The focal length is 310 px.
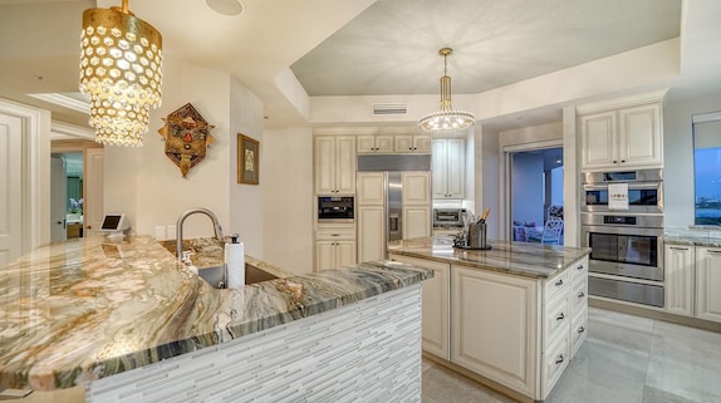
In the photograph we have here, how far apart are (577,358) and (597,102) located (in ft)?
9.08

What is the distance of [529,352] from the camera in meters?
1.78

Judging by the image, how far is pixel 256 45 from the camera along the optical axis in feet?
7.59

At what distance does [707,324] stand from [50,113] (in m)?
7.25

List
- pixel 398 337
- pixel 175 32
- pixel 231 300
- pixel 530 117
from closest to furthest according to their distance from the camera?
pixel 231 300 < pixel 398 337 < pixel 175 32 < pixel 530 117

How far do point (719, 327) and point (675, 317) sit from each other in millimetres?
297

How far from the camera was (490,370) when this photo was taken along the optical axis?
196 centimetres

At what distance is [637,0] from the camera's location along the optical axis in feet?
7.14

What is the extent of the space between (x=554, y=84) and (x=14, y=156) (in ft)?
19.3

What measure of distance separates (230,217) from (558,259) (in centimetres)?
263

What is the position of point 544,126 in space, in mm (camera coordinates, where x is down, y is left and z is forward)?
(-1127, -2757, 4424)

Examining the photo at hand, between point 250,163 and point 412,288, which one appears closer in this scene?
point 412,288

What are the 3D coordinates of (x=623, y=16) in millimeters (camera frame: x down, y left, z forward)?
(-1506, -2149, 2381)

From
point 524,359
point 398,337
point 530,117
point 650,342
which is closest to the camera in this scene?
point 398,337

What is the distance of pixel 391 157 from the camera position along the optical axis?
4.65 meters

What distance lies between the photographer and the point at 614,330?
280cm

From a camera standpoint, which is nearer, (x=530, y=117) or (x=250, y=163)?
(x=250, y=163)

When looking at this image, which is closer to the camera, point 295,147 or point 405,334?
point 405,334

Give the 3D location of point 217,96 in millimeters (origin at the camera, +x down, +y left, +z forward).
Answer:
(-929, 1243, 2743)

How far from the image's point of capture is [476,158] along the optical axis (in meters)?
4.43

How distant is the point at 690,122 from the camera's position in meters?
3.32

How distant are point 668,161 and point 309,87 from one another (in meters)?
4.47

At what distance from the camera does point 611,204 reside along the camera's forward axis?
330 centimetres
